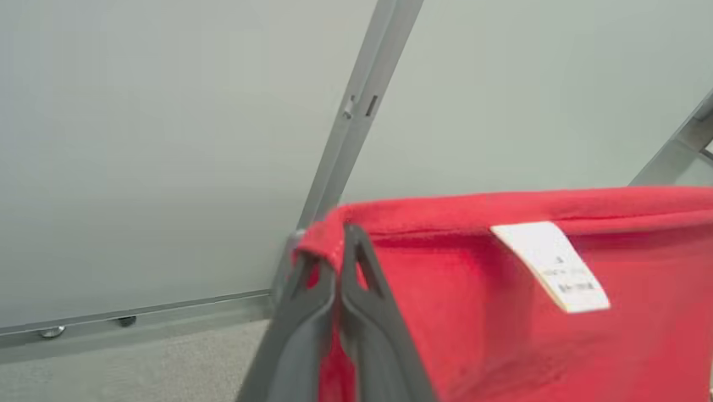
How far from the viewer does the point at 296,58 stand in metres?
0.516

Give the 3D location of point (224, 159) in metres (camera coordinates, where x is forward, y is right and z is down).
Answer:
(0.561, -0.183, -0.059)

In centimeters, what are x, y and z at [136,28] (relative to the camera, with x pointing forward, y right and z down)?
(40.7, -22.6, -17.8)

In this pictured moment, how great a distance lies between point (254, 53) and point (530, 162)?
66.8 centimetres

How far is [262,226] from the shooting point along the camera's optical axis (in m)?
0.673

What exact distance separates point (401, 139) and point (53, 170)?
50.3 cm

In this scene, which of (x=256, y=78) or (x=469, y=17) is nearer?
(x=256, y=78)

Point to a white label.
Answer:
[552,266]

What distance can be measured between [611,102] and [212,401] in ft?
3.133

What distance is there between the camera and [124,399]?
0.296 meters

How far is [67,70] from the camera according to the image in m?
0.400

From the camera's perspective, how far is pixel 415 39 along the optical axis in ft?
1.923

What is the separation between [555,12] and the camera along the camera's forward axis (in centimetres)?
66.9

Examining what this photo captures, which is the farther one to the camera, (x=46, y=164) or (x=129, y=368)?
(x=46, y=164)

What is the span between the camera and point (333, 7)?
494mm

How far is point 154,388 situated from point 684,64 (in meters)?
1.145

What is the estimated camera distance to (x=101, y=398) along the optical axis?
291mm

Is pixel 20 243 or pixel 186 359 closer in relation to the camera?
pixel 186 359
